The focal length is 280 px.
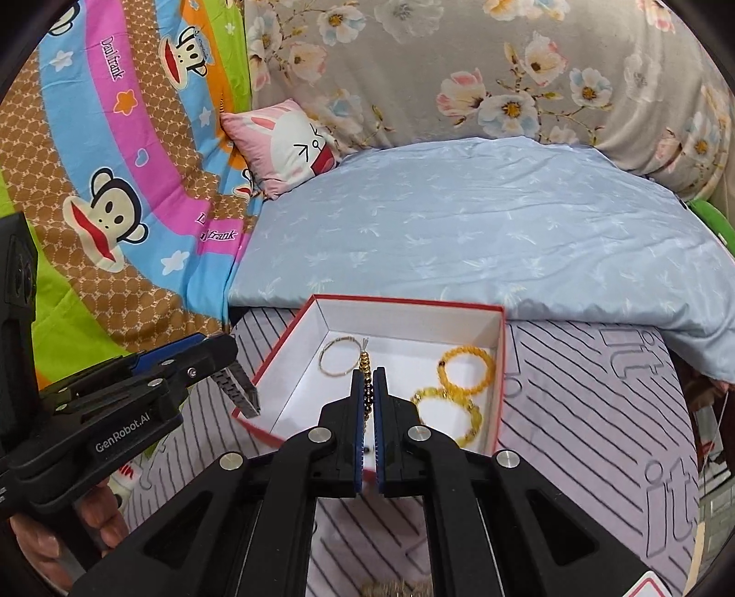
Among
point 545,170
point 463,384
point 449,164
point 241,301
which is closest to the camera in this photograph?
point 463,384

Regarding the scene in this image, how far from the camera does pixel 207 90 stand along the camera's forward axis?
53.5 cm

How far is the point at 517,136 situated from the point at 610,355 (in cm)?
89.3

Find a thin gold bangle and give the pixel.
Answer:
(337, 363)

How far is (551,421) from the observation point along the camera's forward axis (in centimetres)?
22.3

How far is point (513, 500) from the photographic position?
0.050 metres

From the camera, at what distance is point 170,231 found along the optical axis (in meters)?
0.489

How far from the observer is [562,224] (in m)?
0.417

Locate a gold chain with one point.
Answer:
(366, 363)

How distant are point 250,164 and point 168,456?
2.737 ft

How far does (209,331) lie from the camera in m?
0.441

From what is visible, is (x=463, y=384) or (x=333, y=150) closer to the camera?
(x=463, y=384)

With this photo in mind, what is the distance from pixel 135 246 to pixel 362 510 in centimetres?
56.6

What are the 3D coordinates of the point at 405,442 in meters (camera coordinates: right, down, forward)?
(0.011, 0.039, 0.076)

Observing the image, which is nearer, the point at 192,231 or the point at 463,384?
the point at 463,384

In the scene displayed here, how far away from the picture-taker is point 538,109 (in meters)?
0.663

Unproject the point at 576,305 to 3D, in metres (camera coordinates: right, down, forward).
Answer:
(0.258, -0.005, 0.287)

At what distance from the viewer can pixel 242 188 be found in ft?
2.267

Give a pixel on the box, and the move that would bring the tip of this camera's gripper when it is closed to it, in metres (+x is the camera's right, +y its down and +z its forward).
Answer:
[501, 367], offset (0.111, 0.013, 0.089)

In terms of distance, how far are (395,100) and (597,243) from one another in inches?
32.17
